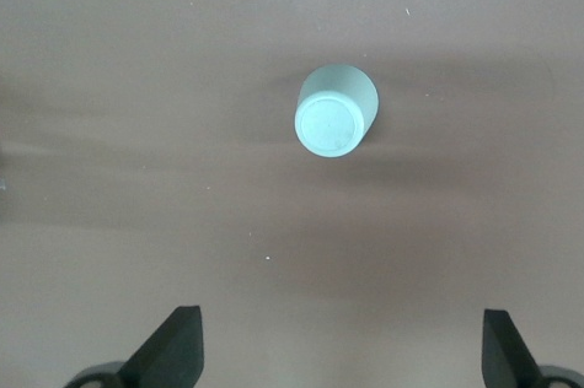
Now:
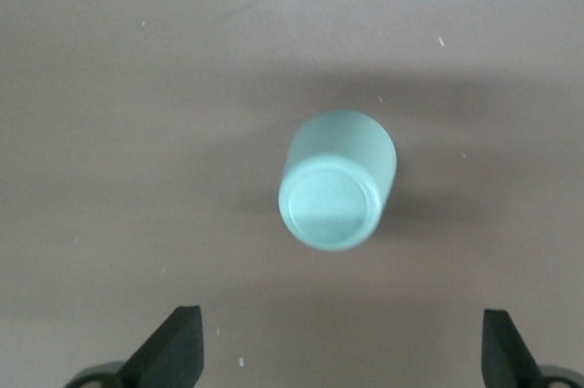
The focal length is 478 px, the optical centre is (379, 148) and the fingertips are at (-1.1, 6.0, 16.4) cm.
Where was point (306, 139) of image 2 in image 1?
[312, 82]
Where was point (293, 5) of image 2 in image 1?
out of view
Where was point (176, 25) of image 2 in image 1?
[215, 4]
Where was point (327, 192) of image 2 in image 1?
[327, 114]
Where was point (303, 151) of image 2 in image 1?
[310, 90]
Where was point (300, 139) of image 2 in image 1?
[308, 83]
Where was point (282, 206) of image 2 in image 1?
[296, 125]
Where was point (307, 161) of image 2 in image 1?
[313, 95]
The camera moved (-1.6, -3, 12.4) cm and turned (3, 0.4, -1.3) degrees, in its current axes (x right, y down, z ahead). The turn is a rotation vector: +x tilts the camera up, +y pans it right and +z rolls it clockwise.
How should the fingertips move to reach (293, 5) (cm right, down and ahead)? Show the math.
Same point in image 1: out of view, so can't triangulate
Depth ≈ 30.9 cm
Right of the camera = (x − centre x) × depth / focal length = (293 − 379) × 30.9 / 478 = -5.6 cm
Down from the camera = (y − centre y) × depth / focal length = (5 − 148) × 30.9 / 478 = -9.2 cm
Offset = (right, down, depth) − fingertips = (-5.6, -9.2, 30.9) − (-1.1, 6.0, 16.4) = (-4.5, -15.2, 14.5) cm
Is that point where the fingertips would close? no
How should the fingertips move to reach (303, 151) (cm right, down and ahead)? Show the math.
Same point in image 1: (310, 90)
Lens distortion: small
Corrected for the turn = (310, 90) rotated by (-3, -0.4, 1.3) degrees = (308, 114)
Parallax in y = 114 − 151 = -37 px
Pixels from centre = 114 − 148 = -34 px
Depth = (focal length × move down − pixels from centre × move ahead) / parallax = (478 × (-3) − (-34) × 12.4) / (-37) = (-1434 − (-421.6)) / (-37) = -1012.4 / (-37) = 27.4 cm
Right of the camera = (x − centre x) × depth / focal length = (303 − 379) × 27.4 / 478 = -4.4 cm
Down from the camera = (y − centre y) × depth / focal length = (151 − 148) × 27.4 / 478 = 0.2 cm
Offset = (right, down, depth) − fingertips = (-4.4, 0.2, 27.4) − (-1.1, 6.0, 16.4) = (-3.3, -5.8, 11.0) cm
Is that point where the fingertips would close? no
